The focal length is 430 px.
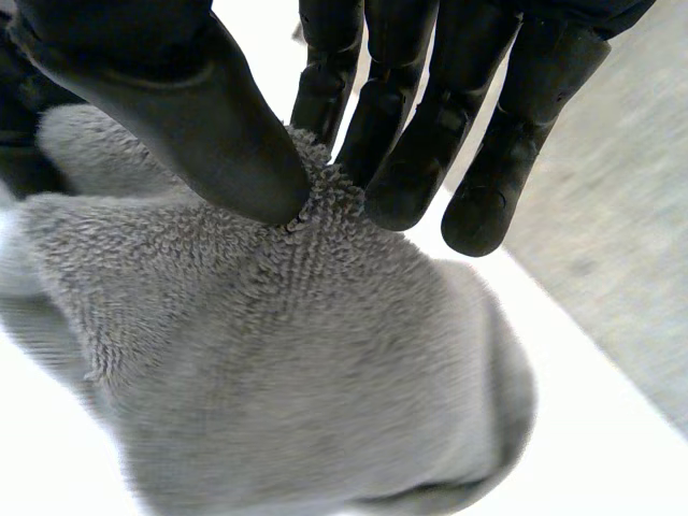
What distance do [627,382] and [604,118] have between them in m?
0.37

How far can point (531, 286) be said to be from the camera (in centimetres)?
66.0

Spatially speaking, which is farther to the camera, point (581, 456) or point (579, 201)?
point (579, 201)

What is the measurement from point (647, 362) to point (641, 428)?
0.11m

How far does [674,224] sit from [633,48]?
0.785 ft

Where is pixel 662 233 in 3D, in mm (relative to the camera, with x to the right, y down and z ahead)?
(428, -27, 557)

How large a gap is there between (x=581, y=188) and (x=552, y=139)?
0.09m

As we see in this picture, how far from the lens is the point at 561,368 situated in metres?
0.53

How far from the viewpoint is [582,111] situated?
0.61 meters

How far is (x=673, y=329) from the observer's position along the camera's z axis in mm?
560

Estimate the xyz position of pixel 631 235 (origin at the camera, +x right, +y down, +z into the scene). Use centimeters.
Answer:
(40.3, -2.6, 58.1)

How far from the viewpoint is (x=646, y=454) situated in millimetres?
481

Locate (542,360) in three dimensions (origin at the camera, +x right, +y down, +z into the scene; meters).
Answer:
(0.249, 0.131, 0.518)

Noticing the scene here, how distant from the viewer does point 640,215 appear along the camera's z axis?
57.2 centimetres

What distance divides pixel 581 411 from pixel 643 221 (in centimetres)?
27.8

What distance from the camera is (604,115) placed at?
1.928 feet

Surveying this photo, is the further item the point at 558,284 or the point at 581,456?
the point at 558,284

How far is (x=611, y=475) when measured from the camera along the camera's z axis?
0.42 metres

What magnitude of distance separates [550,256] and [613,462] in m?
0.31

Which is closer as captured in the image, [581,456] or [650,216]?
[581,456]

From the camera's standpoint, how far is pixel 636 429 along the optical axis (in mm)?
513
